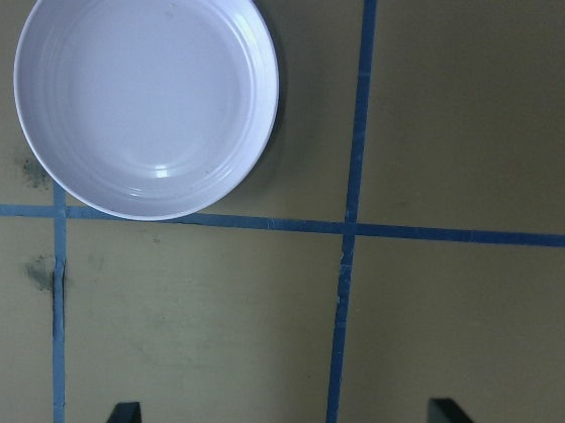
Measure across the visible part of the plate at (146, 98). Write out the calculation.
True span ≈ 19.6 cm
Opposite edges: (17, 110), (275, 110)
Span in the image = 275 - 17 = 258 px
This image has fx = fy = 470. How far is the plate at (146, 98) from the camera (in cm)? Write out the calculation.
Depth = focal length × true span / span in the image = 470 × 19.6 / 258 = 35.7 cm
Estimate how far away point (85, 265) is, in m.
0.397
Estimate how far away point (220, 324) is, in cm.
40.0
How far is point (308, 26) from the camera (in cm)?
36.0
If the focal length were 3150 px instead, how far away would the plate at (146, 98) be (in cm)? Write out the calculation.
Depth = focal length × true span / span in the image = 3150 × 19.6 / 258 = 239.3 cm
